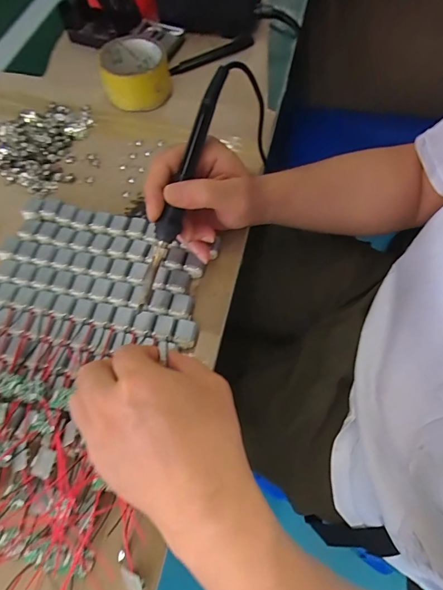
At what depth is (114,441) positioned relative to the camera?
22.4 cm

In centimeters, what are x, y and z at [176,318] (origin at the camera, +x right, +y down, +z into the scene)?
(-4.2, 2.2, 34.5)

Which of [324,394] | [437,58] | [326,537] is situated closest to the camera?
[324,394]

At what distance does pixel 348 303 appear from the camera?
46.2cm

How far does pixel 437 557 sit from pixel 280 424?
175 millimetres

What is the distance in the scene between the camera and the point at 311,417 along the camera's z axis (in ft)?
1.362

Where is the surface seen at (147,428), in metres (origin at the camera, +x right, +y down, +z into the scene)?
(-0.043, 0.076, 0.215)

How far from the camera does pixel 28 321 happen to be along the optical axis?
0.344 m

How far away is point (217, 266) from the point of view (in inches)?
15.07

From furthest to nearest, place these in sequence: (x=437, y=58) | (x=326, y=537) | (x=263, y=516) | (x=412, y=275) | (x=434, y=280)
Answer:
(x=437, y=58)
(x=326, y=537)
(x=412, y=275)
(x=434, y=280)
(x=263, y=516)

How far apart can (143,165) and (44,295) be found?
0.642ft

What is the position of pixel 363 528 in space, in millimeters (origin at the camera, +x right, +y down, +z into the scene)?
(150, 247, 397)

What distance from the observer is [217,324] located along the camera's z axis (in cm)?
35.4

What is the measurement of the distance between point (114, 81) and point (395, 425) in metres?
0.491

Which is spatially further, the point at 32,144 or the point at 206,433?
the point at 32,144

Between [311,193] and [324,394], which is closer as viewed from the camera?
[311,193]

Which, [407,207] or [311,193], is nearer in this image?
[311,193]

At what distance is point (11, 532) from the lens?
28.0cm

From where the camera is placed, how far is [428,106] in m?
0.926

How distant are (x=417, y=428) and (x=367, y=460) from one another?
8.5cm

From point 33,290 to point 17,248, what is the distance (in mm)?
53

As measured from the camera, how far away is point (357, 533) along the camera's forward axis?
0.406 m

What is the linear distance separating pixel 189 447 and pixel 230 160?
0.229m
